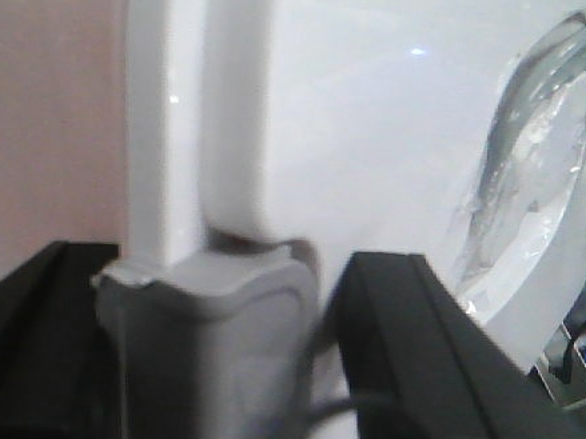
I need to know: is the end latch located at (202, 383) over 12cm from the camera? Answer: no
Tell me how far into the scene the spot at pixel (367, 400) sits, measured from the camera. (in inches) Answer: 3.7in
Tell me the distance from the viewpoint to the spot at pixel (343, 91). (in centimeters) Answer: 10.6cm
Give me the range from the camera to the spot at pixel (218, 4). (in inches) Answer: 3.3in
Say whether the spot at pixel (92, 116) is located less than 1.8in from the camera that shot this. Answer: no
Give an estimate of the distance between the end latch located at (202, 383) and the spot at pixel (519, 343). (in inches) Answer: 12.6in
